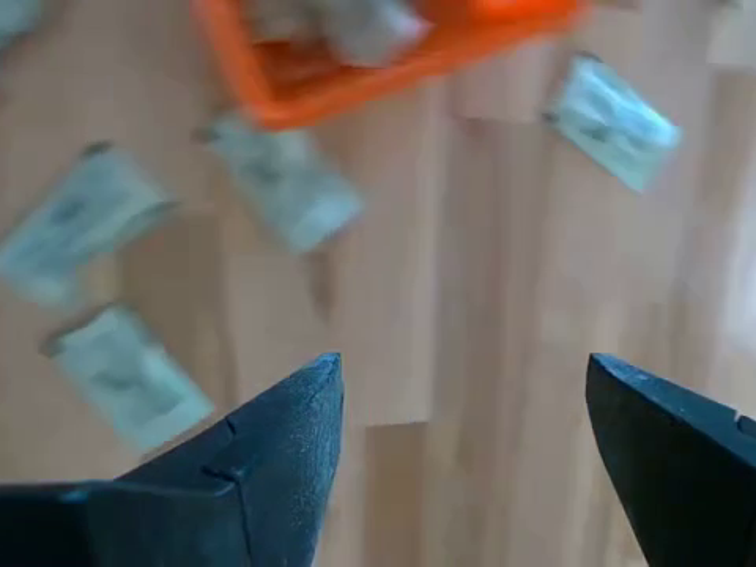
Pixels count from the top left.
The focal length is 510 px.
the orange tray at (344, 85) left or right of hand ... left
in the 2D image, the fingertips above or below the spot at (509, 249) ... below
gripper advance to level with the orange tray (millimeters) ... 71
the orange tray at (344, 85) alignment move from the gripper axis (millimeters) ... left: 35 and up: 58
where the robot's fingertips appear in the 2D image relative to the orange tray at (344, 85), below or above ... below
